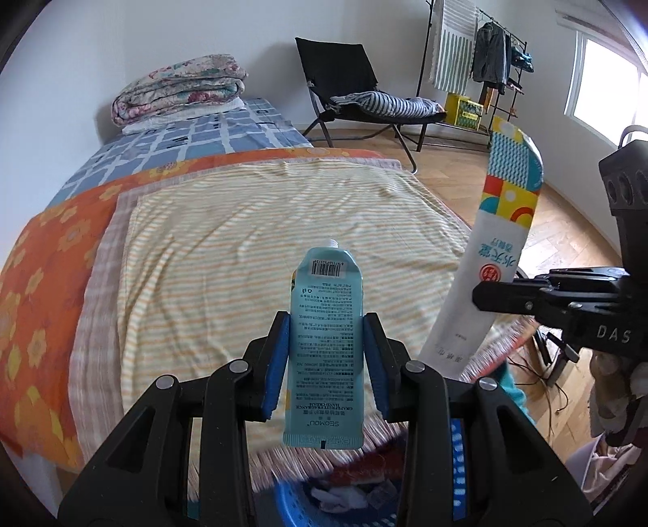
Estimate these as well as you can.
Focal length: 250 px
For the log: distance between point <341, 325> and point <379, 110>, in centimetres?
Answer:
105.9 cm
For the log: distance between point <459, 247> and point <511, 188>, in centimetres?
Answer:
28.9 cm
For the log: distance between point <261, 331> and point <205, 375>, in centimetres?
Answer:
7.2 cm
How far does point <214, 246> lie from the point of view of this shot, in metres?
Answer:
0.310 m
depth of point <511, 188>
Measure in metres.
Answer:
0.116 m
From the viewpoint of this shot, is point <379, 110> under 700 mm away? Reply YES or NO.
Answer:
NO
